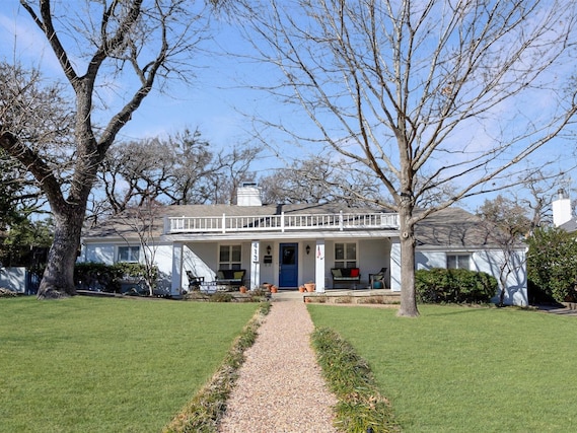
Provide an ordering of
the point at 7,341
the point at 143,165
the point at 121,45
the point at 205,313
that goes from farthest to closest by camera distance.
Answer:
the point at 143,165 > the point at 121,45 > the point at 205,313 > the point at 7,341

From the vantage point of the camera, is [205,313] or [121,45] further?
[121,45]

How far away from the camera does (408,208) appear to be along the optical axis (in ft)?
43.5

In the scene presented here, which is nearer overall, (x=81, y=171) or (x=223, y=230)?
(x=81, y=171)

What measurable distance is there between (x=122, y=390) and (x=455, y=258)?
17.6m

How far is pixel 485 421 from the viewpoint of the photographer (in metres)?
4.64

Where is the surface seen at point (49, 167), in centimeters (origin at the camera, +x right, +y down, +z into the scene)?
(-708, -144, 1417)

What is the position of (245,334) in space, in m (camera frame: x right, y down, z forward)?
(-0.84, 2.31, 9.46)

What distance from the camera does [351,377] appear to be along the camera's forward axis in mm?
6008

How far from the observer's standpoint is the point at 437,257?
20.3m

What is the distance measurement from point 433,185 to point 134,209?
1459cm

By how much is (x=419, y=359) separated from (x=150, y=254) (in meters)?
16.4

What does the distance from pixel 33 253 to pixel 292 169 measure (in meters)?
13.8

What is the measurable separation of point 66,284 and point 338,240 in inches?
439

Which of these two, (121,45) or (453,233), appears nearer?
(121,45)

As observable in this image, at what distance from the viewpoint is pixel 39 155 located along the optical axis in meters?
13.3

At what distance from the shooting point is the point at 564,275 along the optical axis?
1844cm

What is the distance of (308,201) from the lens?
117ft

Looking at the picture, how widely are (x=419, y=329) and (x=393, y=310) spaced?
4123 mm

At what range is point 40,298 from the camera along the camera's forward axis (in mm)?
15284

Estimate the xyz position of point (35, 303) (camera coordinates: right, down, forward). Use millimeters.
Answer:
(-7467, 2580, 14164)

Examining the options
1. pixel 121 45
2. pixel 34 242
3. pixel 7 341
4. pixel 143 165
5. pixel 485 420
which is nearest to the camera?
pixel 485 420

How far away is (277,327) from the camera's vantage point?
36.1 feet
